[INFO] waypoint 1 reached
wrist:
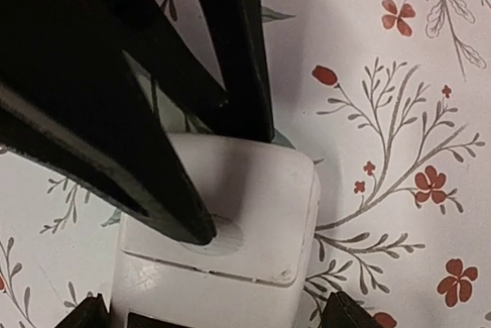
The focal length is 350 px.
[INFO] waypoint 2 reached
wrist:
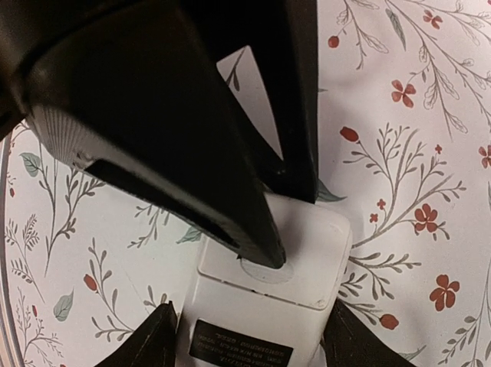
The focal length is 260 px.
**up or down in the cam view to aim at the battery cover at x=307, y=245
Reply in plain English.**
Direction: up.

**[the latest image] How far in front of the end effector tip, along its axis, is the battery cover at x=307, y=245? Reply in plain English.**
About 0.006 metres along the axis.

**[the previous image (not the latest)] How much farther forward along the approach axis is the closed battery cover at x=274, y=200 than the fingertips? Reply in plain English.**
Roughly 0.008 metres ahead of the tips.

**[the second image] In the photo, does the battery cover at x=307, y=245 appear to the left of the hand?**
no

